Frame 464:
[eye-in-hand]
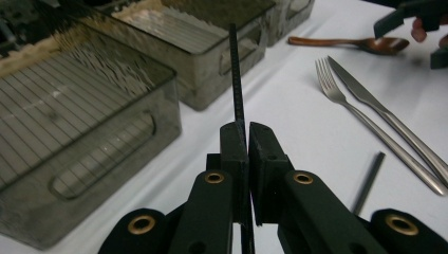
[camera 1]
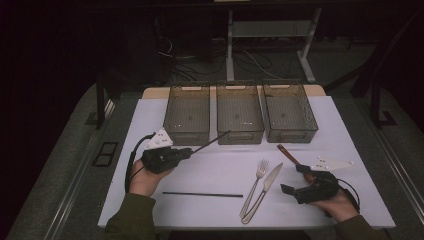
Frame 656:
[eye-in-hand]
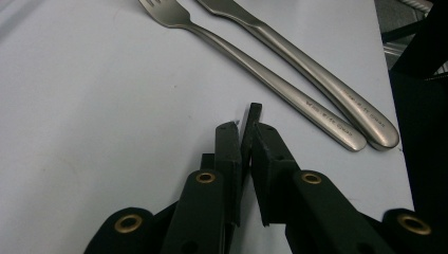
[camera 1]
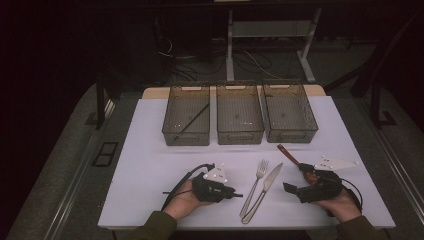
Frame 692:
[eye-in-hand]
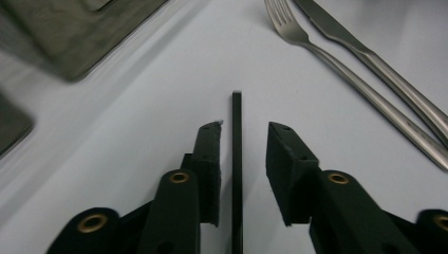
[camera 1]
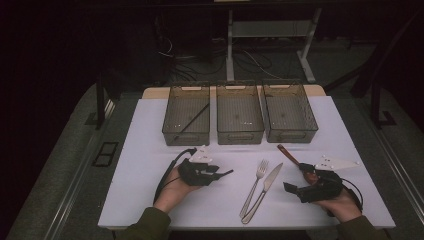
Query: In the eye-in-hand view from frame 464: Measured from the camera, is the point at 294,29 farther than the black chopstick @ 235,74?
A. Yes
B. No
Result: A.
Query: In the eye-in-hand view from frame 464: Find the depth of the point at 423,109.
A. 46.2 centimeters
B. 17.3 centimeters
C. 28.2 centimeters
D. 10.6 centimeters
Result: C.
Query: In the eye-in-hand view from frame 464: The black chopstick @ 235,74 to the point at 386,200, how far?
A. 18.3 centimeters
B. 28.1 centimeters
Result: A.
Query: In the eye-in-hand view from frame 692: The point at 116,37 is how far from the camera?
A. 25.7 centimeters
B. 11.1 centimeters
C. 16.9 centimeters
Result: C.
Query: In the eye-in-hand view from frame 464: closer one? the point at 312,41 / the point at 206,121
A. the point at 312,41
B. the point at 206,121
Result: B.
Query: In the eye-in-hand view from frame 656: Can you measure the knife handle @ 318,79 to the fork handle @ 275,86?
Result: 2.8 centimeters
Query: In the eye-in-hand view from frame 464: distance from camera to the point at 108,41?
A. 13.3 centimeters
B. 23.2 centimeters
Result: B.
